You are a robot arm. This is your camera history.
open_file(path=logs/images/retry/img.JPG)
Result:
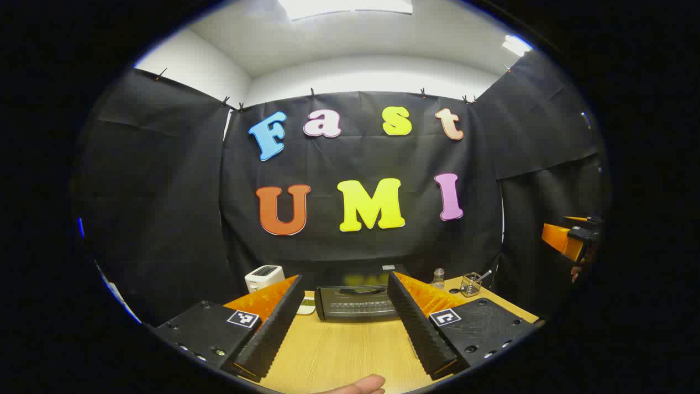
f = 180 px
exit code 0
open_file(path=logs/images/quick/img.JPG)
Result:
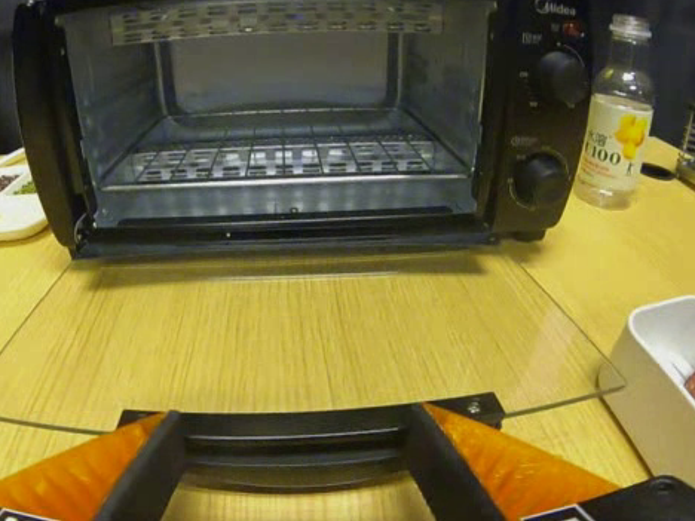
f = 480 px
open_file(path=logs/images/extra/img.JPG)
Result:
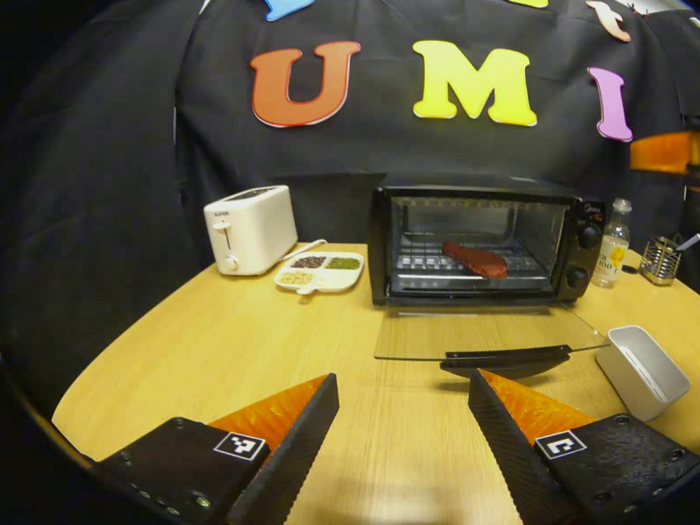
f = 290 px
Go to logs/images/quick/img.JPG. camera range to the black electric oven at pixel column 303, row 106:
46cm
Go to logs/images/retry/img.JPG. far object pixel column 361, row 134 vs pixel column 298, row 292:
pixel column 361, row 134
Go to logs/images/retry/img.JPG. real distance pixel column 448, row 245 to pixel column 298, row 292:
94cm
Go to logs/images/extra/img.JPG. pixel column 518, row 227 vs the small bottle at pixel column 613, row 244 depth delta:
16cm
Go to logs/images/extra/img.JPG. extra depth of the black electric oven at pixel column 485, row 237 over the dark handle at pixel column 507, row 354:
31cm
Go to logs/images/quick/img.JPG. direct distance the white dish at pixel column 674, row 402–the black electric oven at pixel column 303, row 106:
43cm
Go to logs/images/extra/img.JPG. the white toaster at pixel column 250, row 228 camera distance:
50cm
